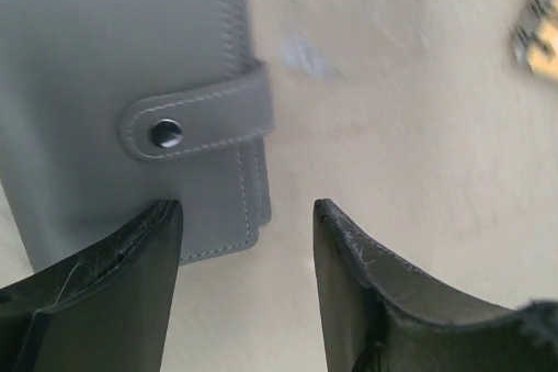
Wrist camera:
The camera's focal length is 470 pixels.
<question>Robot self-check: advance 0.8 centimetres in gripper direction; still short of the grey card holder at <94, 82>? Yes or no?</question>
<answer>yes</answer>
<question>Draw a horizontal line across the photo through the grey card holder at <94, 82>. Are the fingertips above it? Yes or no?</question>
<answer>no</answer>
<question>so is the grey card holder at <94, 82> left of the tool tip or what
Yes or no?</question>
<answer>yes</answer>
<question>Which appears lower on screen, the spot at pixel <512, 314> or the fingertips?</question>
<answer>the spot at pixel <512, 314></answer>
